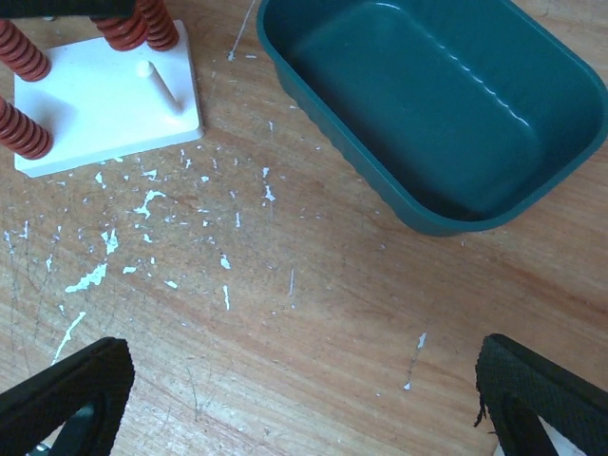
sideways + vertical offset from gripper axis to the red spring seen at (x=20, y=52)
239mm left; 64mm up.
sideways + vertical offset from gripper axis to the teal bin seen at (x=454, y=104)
126mm right; 24mm up.
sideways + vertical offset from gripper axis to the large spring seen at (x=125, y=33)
112mm left; 77mm up.
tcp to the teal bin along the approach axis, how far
261mm.
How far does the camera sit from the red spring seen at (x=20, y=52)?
304mm.
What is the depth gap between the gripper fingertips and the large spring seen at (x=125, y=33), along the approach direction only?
180mm.
